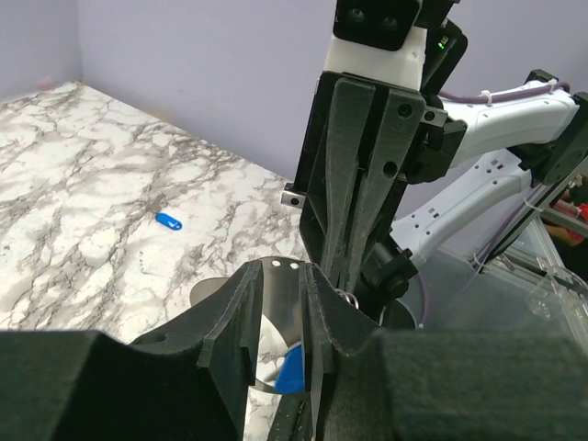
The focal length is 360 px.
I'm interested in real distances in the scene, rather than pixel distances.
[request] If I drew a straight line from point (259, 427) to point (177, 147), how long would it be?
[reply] Roughly 58.5 cm in a straight line.
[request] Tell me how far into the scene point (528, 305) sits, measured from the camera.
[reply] About 77.5 cm from the camera.
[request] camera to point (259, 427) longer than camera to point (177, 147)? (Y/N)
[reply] N
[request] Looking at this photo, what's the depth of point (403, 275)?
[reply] Looks like 51.1 cm.
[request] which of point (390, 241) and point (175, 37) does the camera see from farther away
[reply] The more distant is point (175, 37).
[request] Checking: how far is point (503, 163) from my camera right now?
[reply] 47.7 cm, roughly.
